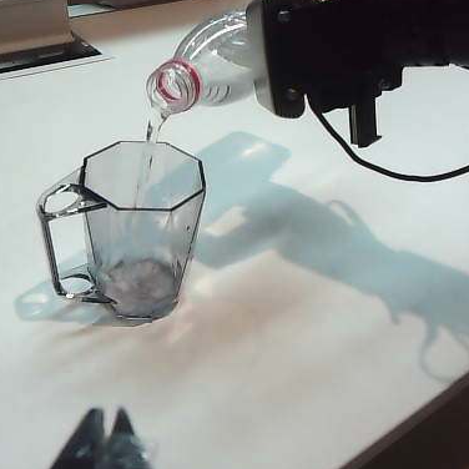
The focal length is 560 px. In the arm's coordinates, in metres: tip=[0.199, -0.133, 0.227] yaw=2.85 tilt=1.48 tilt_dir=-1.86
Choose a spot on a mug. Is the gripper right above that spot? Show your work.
Mug: at (141, 222)
Spot straight below the gripper: below the picture
Offset right in the picture ≈ -0.004 m
Offset up in the picture ≈ 0.214 m
Picture right, in the arm's axes = (cos(yaw), sin(yaw)) = (cos(2.85), sin(2.85)) = (-0.958, 0.287)
Picture up, in the arm's axes = (-sin(yaw), cos(yaw)) = (-0.287, -0.958)
Move = offset right × picture right + offset up × picture up = -0.004 × (-0.958, 0.287) + 0.214 × (-0.287, -0.958) = (-0.058, -0.206) m
Target = tip + move = (0.199, -0.133) + (-0.058, -0.206) = (0.141, -0.339) m
Distance to move = √((-0.058)² + (-0.206)²) = 0.214 m
Lined up (within 0.02 m)? 0.214 ≥ 0.02, so no
